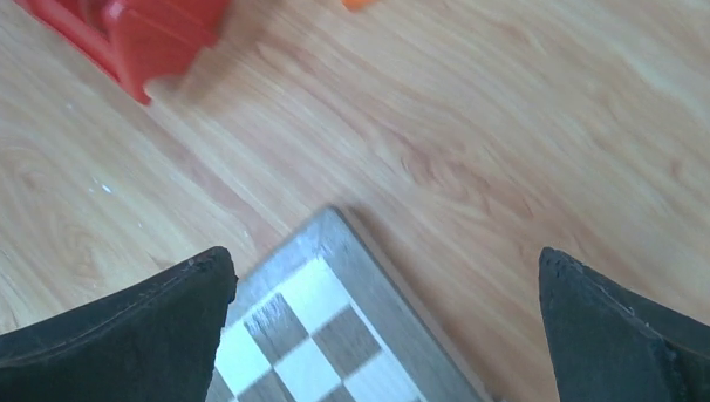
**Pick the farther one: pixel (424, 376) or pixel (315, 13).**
pixel (315, 13)

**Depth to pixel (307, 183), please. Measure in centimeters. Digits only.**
31.6

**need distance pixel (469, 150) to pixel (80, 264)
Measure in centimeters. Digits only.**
28.4

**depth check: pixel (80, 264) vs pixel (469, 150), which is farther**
pixel (80, 264)

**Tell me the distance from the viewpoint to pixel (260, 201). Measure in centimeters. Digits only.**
32.7

